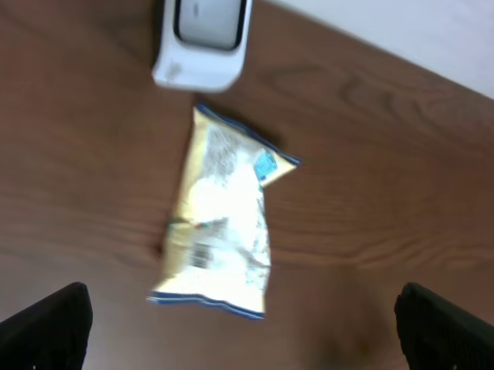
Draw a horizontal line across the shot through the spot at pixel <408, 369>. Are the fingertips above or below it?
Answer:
above
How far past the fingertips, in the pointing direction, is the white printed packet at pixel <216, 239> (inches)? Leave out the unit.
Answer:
8.9
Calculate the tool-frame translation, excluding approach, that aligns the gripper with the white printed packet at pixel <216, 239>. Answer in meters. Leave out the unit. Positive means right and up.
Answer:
-0.027, -0.139
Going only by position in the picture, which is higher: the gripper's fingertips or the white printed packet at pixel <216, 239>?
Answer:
the white printed packet at pixel <216, 239>
